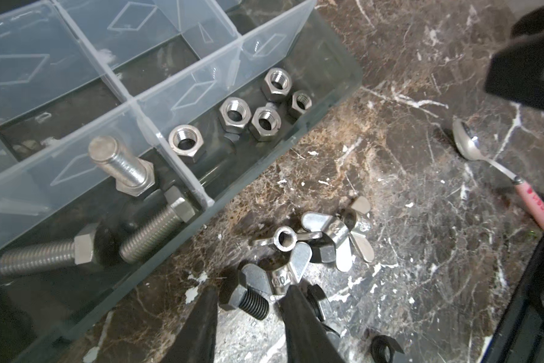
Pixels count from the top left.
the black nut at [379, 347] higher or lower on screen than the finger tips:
Lower.
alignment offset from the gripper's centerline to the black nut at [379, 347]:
Right by 10.3cm, then down by 9.5cm.
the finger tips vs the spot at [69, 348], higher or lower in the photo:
Higher.
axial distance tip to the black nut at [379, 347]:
2.7cm.
